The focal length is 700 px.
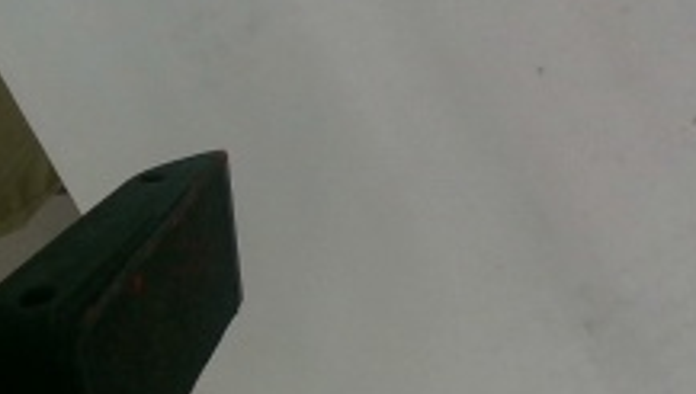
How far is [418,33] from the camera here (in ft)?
0.77

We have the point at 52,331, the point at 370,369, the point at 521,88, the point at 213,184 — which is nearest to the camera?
the point at 52,331

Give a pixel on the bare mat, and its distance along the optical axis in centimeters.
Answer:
(511,49), 23.1 centimeters

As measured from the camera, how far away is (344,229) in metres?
0.25

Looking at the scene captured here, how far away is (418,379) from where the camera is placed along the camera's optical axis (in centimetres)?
25.7

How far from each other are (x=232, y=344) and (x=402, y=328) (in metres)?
0.06

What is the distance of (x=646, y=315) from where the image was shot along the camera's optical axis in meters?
0.24

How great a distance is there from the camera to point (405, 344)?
256 mm

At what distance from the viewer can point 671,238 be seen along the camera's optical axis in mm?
234

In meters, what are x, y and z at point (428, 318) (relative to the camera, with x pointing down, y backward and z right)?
(0.043, -0.253, 0.029)

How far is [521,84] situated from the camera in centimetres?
23.3

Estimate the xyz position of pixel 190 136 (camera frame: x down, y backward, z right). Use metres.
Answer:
(-0.022, -0.254, -0.053)

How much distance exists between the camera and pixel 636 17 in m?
0.22

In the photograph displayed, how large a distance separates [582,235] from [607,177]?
0.02 m

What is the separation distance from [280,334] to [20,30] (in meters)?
0.14

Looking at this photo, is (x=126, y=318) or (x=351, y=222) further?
(x=351, y=222)

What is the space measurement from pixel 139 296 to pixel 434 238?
0.18 metres

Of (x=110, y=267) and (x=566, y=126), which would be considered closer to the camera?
(x=110, y=267)
